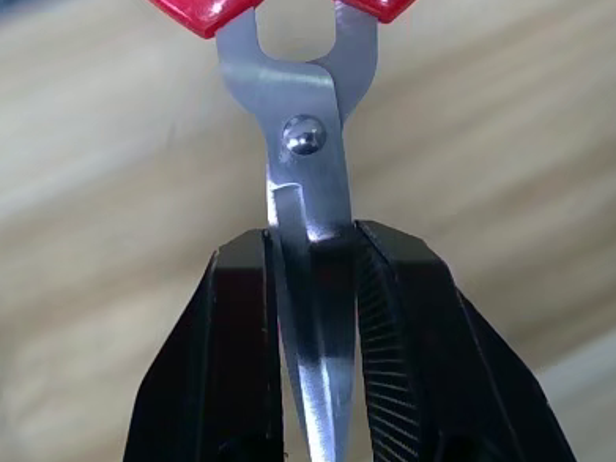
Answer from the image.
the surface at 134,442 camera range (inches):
2.5
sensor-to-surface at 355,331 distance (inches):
4.0
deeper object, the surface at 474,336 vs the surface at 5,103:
surface at 5,103
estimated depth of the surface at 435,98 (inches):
9.1
